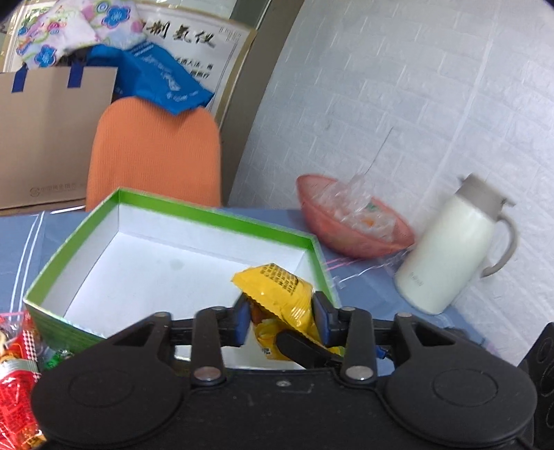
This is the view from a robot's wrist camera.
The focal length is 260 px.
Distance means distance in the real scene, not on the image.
Q1. Distance of the spot at x=343, y=187 relative to the spot at x=197, y=277? Reply in plain English.
A1. Straight-line distance, the spot at x=197, y=277 to the spot at x=343, y=187: 30.8 centimetres.

Q2. Distance of the spot at x=457, y=199 relative to the spot at x=425, y=121? Reply in plain English.
A2. Straight-line distance, the spot at x=425, y=121 to the spot at x=457, y=199: 23.1 centimetres.

Q3. Distance of the spot at x=304, y=241 relative to the spot at x=151, y=388? Reply in plain English.
A3. Straight-line distance, the spot at x=151, y=388 to the spot at x=304, y=241: 29.9 centimetres.

Q4. Which is further off, the spot at x=343, y=187 or the spot at x=197, y=277? Answer in a sentence.
A4. Of the pair the spot at x=343, y=187 and the spot at x=197, y=277, the one farther out is the spot at x=343, y=187.

Q5. Does the spot at x=457, y=199 or the spot at x=425, y=121 sit farther from the camera? Answer in a sentence.
A5. Measured from the camera, the farther of the spot at x=457, y=199 and the spot at x=425, y=121 is the spot at x=425, y=121.

